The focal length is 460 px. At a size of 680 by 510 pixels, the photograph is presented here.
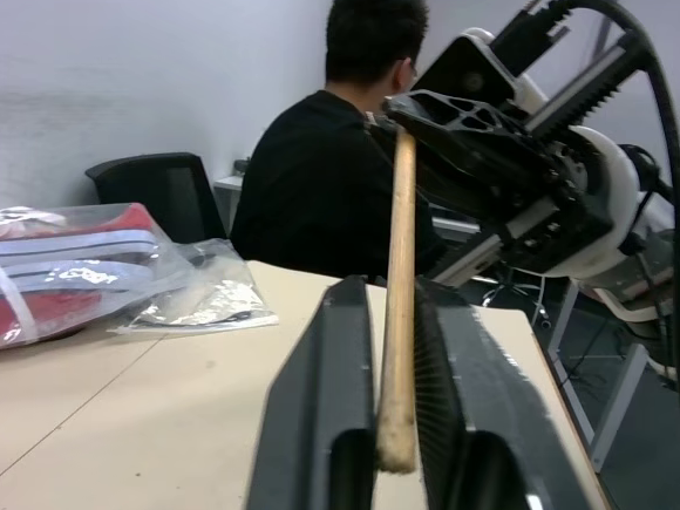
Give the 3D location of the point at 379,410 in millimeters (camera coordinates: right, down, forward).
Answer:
(6, 24, 71)

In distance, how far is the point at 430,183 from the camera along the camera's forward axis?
15.5cm

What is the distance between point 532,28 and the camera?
191mm

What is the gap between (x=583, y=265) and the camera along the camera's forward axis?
0.207 m

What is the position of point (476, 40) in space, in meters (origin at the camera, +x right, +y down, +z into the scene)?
(0.060, -0.095, 0.203)

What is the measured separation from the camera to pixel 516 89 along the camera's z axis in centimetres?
19.8

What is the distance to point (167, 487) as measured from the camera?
304mm

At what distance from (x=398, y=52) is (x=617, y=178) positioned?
0.795 meters

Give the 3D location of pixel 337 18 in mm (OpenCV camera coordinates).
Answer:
(-6, -460, 897)

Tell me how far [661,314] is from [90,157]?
2.817 ft

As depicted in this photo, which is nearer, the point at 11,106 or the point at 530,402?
the point at 530,402

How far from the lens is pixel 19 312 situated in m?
0.410

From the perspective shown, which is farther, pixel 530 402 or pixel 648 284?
pixel 648 284

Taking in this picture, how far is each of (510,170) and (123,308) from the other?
456mm

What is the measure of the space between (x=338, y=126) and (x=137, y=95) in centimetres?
38.1

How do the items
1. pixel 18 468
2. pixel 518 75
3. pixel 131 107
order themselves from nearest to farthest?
pixel 518 75 → pixel 18 468 → pixel 131 107

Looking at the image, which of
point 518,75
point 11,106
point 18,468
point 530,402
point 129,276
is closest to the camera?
point 530,402

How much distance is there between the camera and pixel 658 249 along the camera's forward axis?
21.9 cm

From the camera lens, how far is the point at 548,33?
19.7 centimetres

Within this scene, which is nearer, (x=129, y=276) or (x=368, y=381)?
(x=368, y=381)

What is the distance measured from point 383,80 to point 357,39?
0.301ft

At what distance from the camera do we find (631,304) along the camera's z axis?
24.1 cm

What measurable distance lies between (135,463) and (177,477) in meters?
0.033
